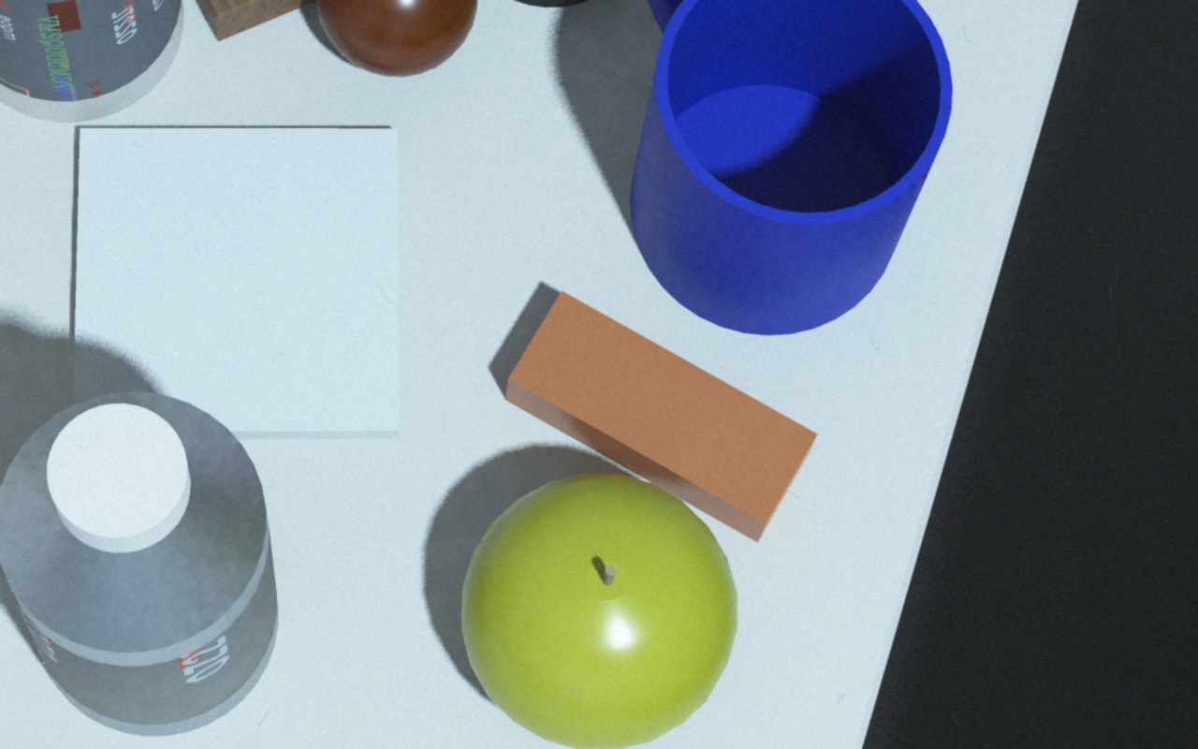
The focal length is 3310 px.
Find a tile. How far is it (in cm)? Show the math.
Position in the image: (242, 275)
Edges: (76, 283), (398, 283)
Size in the image = 398 - 76 = 322 px
Real size ≈ 8.4 cm
Distance = focal length * real size / size in the image = 3310 * 8.4 / 322 = 86.3 cm
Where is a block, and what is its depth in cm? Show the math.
Position in the image: (659, 416)
Edges: (530, 342), (788, 489)
Size in the image = sqrt((788 - 530)^2 + (489 - 342)^2) = 297 px
Real size ≈ 7.6 cm
Distance = focal length * real size / size in the image = 3310 * 7.6 / 297 = 84.7 cm
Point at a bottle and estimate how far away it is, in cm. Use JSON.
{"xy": [141, 561], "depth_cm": 72.8}
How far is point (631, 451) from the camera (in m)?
0.849
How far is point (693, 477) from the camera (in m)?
0.845
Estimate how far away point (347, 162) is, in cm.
87.7
